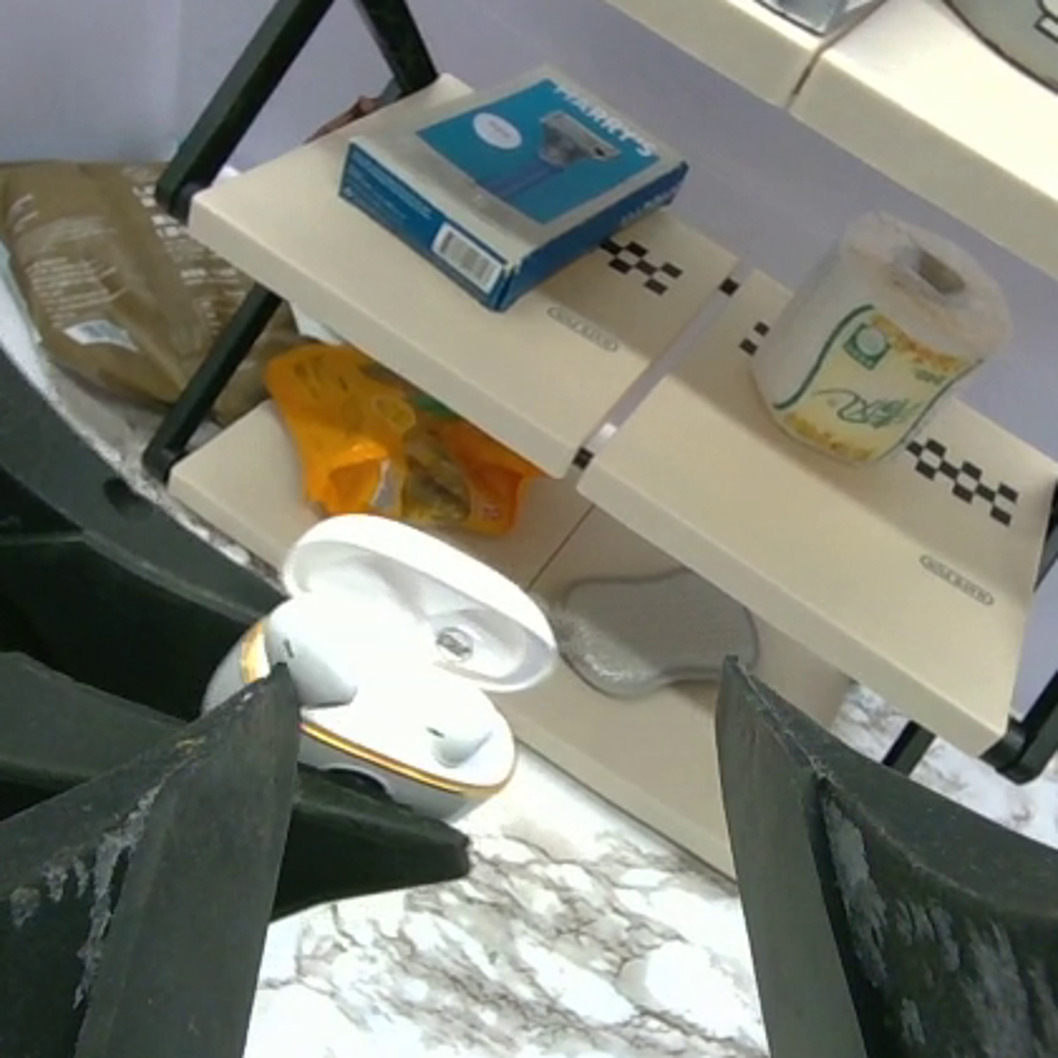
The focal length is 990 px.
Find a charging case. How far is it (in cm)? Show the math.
Position in the image: (484, 636)
Endpoints: (352, 778), (448, 545)
Apparent span = sqrt((448 - 352)**2 + (778 - 545)**2) = 252 px
True span ~ 4.4 cm
Depth = focal length * true span / apparent span = 990 * 4.4 / 252 = 17.3 cm
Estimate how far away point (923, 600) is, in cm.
49.2
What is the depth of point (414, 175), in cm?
50.8
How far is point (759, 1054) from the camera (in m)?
0.565
